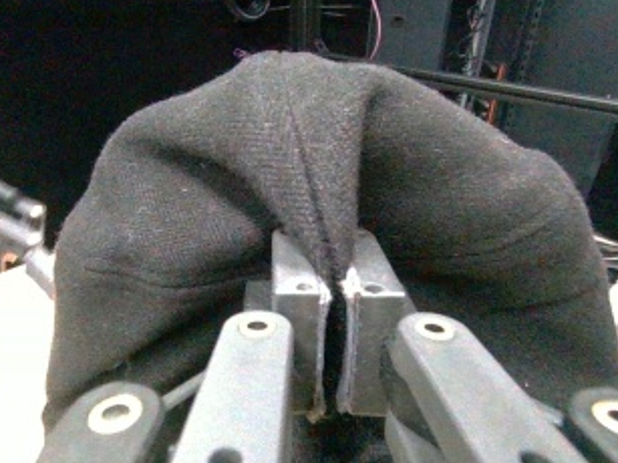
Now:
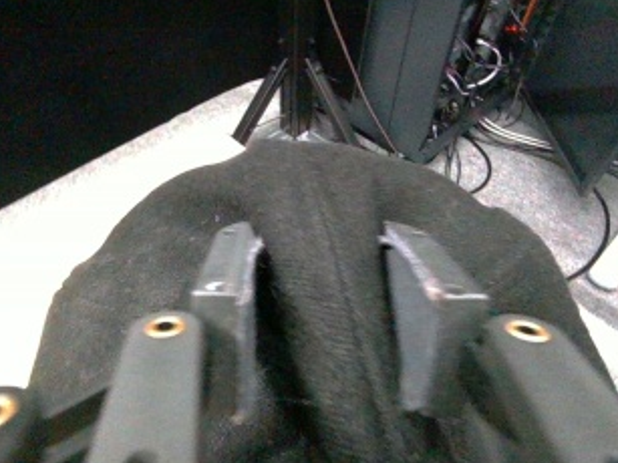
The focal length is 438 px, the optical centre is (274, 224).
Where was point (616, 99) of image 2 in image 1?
hidden
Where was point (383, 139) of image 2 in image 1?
hidden
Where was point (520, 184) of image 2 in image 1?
hidden
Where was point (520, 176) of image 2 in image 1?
hidden
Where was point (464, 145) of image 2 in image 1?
hidden
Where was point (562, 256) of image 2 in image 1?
hidden
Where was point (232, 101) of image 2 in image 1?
hidden
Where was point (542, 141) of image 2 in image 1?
hidden
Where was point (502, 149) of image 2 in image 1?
hidden
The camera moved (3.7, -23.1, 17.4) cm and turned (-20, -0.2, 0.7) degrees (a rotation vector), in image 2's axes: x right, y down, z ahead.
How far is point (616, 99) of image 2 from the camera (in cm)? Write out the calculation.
Match in image 1: hidden, so can't triangulate
Estimated depth ≈ 109.6 cm
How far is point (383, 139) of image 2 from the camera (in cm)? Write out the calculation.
Match in image 1: hidden, so can't triangulate
Estimated depth ≈ 151.1 cm
